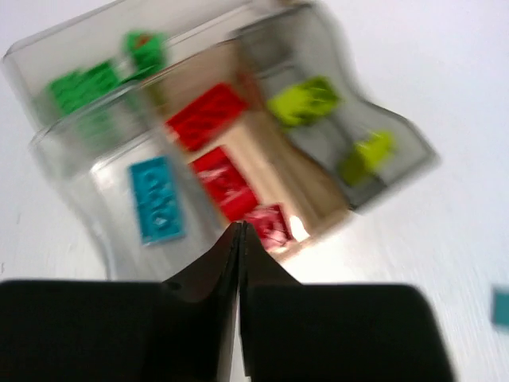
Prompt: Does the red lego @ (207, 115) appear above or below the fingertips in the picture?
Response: above

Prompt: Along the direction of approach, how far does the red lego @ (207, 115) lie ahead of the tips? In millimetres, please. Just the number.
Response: 136

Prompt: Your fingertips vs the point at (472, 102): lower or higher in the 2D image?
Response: lower

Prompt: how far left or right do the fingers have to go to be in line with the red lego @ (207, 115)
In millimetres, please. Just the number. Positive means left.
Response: 34

